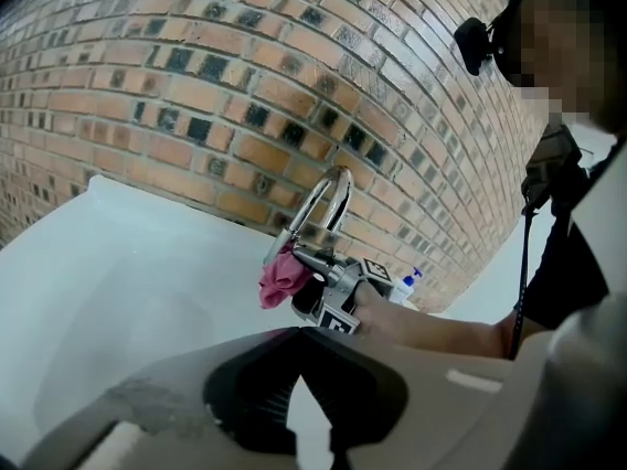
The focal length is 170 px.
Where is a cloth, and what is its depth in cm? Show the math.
Location: (285, 274)
Edges: (260, 299), (298, 262)
Apparent span = √((298 − 260)² + (299 − 262)²) = 53 px
Real span ≈ 9.6 cm
Depth = focal length × real span / apparent span = 170 × 9.6 / 53 = 30.8 cm
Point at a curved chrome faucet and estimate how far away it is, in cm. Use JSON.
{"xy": [337, 174], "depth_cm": 21.5}
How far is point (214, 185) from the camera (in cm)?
33.5
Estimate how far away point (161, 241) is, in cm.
28.1
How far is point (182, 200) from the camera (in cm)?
34.0
